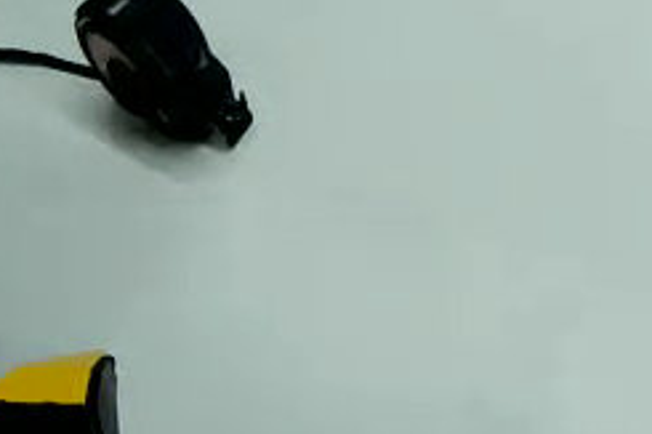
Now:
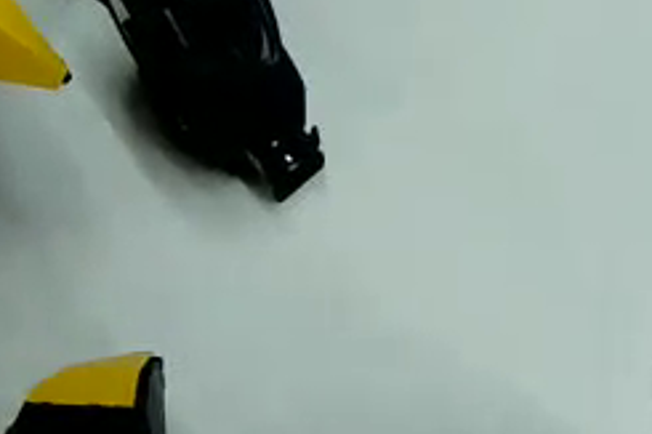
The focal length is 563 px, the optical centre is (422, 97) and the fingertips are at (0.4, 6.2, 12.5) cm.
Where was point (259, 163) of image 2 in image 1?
[215, 126]
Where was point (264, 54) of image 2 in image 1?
[199, 62]
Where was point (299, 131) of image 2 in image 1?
[232, 100]
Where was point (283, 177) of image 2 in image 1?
[230, 128]
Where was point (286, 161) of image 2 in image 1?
[228, 120]
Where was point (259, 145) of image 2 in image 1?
[212, 116]
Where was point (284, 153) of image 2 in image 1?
[226, 116]
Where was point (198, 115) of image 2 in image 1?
[171, 104]
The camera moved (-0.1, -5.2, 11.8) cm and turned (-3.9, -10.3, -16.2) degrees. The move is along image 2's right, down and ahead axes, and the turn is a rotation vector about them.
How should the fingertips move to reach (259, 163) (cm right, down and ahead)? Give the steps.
Match in image 1: (215, 126)
Lens distortion: small
Without the rotation = (215, 126) rotated by (3.9, 10.3, 16.2) degrees = (328, 45)
Shift in y = 45 - 163 = -118 px
Pixels from centre = 45 - 97 = -52 px
Depth = (focal length * move down - pixels from centre * move ahead) / shift = (563 * (-5.2) - (-52) * 11.8) / (-118) = (-2927.6 - (-613.6)) / (-118) = -2314 / (-118) = 19.6 cm
Right of the camera: about -5.9 cm
Down from the camera: about 2.4 cm
Offset = (right, down, depth) - fingertips = (-5.9, 2.4, 19.6) - (0.4, 6.2, 12.5) = (-6.3, -3.8, 7.1) cm
Would closing now pinch that exact spot? no
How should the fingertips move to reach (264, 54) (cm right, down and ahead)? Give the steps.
Match in image 1: (199, 62)
Lens distortion: too large to triangulate
Estimated depth: about 17.7 cm
Right of the camera = (x - centre x) * depth / focal length = (264 - 422) * 17.7 / 563 = -5.0 cm
Down from the camera = (y - centre y) * depth / focal length = (54 - 97) * 17.7 / 563 = -1.4 cm
Offset = (right, down, depth) - fingertips = (-5.0, -1.4, 17.7) - (0.4, 6.2, 12.5) = (-5.4, -7.6, 5.2) cm
Would closing now pinch that exact spot? no
